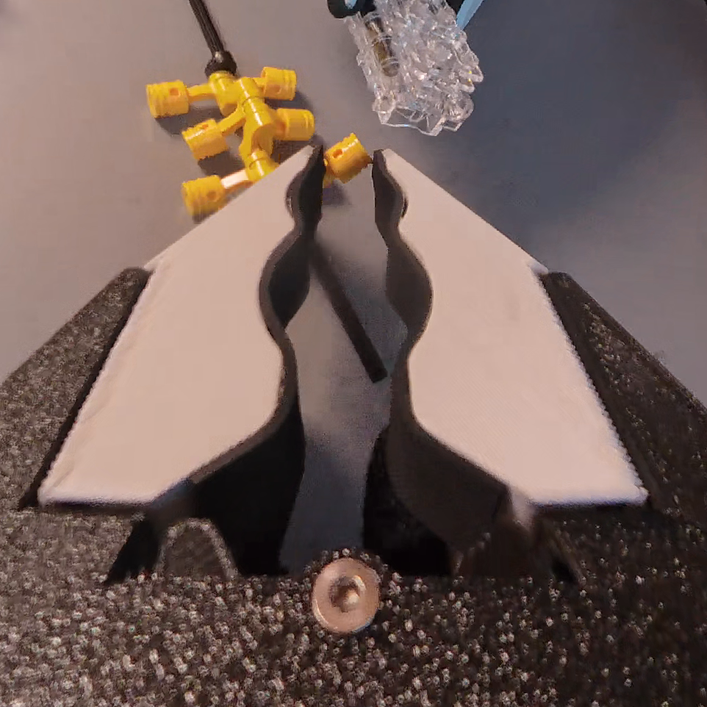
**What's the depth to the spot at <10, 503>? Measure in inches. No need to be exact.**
~3 inches

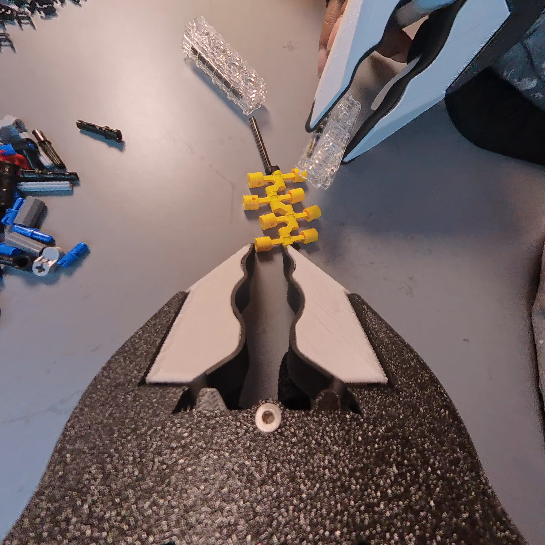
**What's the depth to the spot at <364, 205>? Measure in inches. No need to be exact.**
~7 inches

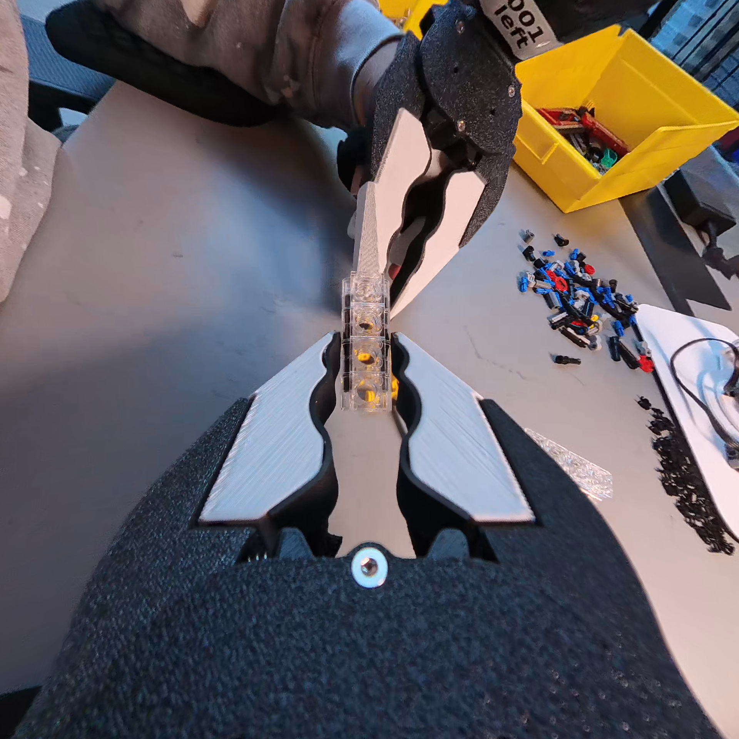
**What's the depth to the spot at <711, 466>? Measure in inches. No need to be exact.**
~10 inches

